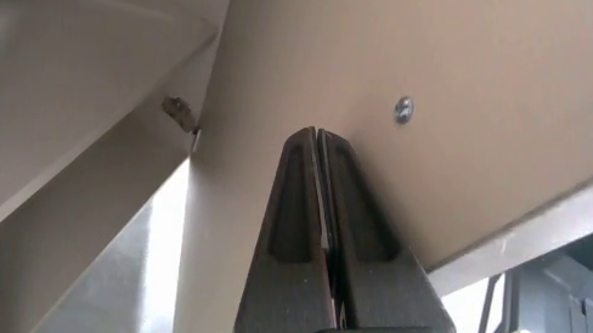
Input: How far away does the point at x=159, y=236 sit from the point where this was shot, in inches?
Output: ~28.3 in
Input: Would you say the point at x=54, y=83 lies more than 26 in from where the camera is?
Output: no
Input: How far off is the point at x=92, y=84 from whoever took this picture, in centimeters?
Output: ~38.2 cm
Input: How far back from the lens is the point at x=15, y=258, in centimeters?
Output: ~52.0 cm
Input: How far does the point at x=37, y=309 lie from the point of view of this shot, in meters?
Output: ~0.507 m
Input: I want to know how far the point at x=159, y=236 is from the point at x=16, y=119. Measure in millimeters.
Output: ~420 mm
